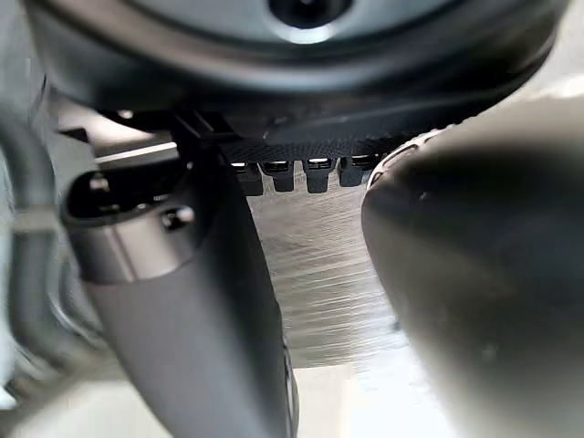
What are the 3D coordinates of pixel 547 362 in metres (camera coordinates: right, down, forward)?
(0.125, 0.069, 0.137)

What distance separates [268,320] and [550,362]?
15.3cm

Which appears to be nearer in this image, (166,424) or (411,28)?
(411,28)

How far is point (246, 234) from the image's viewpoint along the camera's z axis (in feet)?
0.222

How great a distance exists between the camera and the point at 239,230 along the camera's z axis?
6.2 centimetres

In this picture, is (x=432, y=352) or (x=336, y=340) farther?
(x=336, y=340)

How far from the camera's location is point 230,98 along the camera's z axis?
0.156ft

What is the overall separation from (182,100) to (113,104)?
0.012 m

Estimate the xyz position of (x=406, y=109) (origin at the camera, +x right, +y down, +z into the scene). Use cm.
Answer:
(2.1, -2.2, 5.2)

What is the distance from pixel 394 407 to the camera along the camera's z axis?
60.7 centimetres

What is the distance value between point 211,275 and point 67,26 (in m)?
0.043

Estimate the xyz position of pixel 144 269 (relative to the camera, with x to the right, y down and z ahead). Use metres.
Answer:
(-0.024, 0.007, 0.043)

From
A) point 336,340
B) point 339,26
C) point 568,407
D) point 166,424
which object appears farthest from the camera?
point 336,340

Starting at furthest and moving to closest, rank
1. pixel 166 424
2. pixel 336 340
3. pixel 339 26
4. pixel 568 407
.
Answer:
1. pixel 336 340
2. pixel 568 407
3. pixel 166 424
4. pixel 339 26

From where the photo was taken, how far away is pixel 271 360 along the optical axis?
7.2 centimetres

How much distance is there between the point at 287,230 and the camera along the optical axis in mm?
549

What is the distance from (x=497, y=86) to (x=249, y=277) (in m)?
0.062

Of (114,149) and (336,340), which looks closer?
(114,149)

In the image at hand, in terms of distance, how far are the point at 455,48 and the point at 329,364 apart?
2.154ft

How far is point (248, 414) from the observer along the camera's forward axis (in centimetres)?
6.5

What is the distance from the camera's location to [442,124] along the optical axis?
61 millimetres

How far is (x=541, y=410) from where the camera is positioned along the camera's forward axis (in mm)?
136
